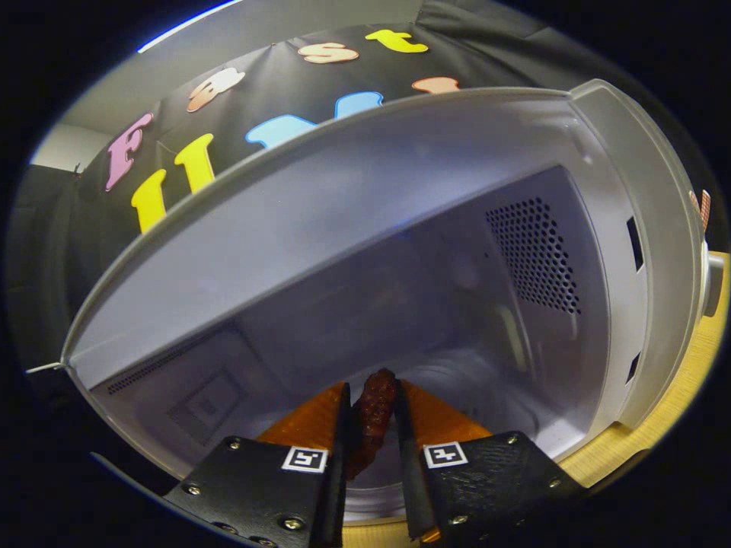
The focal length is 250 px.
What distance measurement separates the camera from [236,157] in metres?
0.45

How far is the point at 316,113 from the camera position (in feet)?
1.50

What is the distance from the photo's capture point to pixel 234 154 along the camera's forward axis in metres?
0.45

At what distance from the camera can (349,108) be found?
0.46m

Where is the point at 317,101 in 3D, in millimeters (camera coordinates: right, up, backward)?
(-118, 487, -463)

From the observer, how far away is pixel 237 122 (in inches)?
18.17

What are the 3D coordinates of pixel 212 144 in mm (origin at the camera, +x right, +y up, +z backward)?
(-383, 379, -458)

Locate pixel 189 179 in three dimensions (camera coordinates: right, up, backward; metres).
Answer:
(-0.424, 0.268, -0.452)

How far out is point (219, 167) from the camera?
45.2cm

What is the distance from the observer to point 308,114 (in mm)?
459

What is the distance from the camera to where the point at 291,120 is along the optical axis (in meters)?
0.46

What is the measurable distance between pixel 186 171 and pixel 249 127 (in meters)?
0.20

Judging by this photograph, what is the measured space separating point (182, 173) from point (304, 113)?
346 mm

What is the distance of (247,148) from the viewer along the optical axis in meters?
0.45
